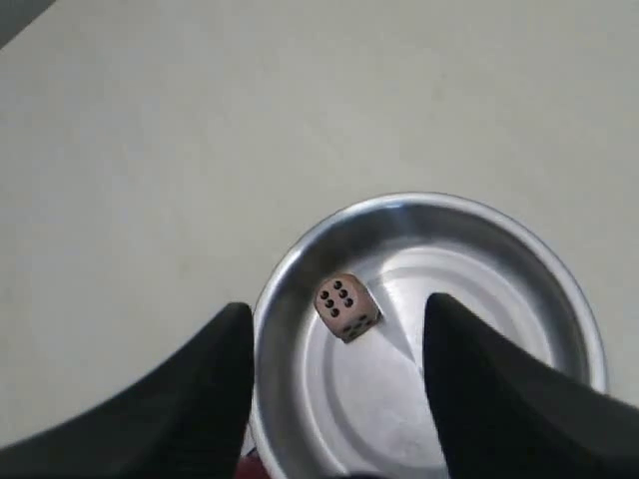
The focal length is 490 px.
[INFO] true width of the die @ (346, 308): 3.1cm
[INFO] true distance the die @ (346, 308) to the bowl @ (340, 408): 6.1cm
